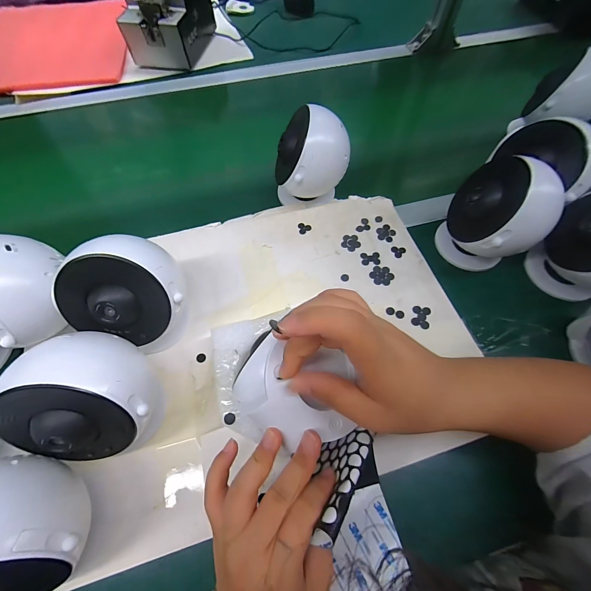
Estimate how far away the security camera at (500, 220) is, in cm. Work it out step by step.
Edges: (549, 165), (450, 264)
Actual span ≈ 16.4 cm
Span in the image = √((549 − 450)² + (264 − 165)²) = 140 px
Focal length ≈ 290 px
Depth = focal length × actual span ÷ span in the image = 290 × 16.4 ÷ 140 = 34.0 cm
